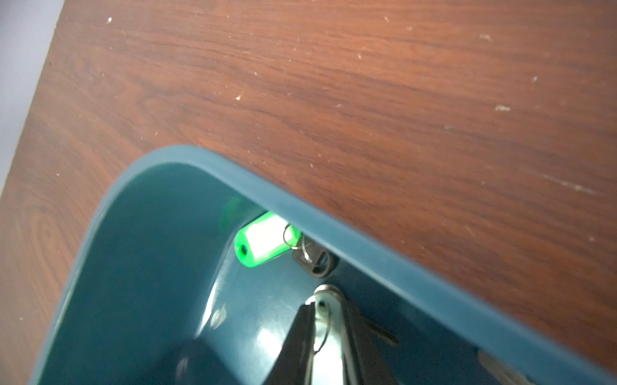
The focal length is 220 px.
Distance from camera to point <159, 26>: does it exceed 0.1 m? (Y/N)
Y

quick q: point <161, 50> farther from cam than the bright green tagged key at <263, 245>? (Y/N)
Y

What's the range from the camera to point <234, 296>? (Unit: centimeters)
Approximately 12.6 cm

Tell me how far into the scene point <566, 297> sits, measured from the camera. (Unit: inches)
Approximately 3.1 in

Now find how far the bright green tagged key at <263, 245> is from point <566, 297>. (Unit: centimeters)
Approximately 12.5 cm

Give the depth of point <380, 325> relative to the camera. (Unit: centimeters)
Approximately 9.8 cm

